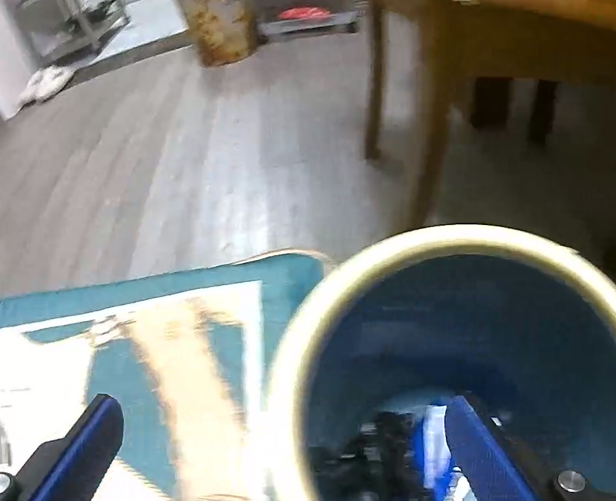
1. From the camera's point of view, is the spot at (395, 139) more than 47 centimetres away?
Yes.
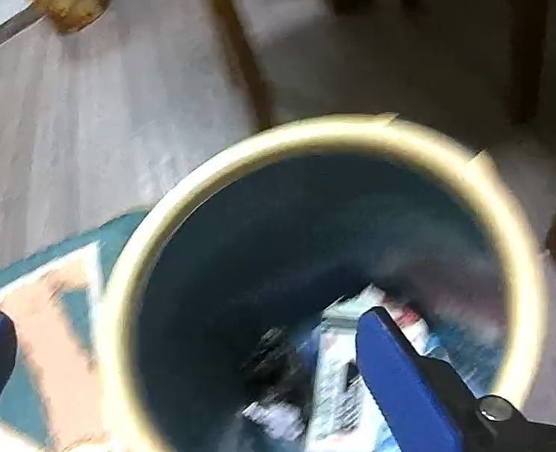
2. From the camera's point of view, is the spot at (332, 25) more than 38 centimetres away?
Yes.
